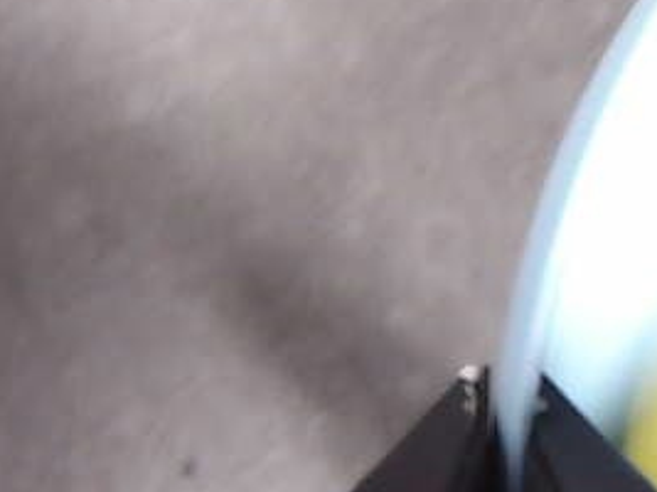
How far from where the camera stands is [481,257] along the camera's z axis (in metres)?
0.341

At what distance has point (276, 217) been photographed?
1.104 ft

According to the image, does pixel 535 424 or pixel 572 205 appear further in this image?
pixel 572 205

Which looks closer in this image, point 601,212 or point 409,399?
point 601,212

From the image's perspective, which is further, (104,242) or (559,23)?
(559,23)

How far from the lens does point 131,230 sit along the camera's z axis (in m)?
0.330

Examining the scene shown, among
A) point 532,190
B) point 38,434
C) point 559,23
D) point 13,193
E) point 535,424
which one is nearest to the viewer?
point 535,424

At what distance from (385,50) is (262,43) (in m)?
0.039

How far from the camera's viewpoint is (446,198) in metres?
0.347

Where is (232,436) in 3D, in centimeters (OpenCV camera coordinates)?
(-2.5, 5.1, 31.3)

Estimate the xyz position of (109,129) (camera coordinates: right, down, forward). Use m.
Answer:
(-0.063, -0.035, 0.341)

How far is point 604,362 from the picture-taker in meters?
0.146

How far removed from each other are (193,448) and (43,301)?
5.7cm

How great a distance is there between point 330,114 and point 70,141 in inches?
3.01

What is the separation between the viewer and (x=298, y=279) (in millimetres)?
330

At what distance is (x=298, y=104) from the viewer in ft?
1.155

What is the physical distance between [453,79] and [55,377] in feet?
0.497

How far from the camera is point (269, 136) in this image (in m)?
0.346

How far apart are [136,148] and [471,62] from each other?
0.111 m

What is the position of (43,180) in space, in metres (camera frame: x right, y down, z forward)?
(-0.079, -0.019, 0.333)

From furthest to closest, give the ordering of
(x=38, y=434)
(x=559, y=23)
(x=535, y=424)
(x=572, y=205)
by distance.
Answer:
1. (x=559, y=23)
2. (x=38, y=434)
3. (x=572, y=205)
4. (x=535, y=424)

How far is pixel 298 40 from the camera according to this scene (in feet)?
1.186

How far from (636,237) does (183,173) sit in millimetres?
209
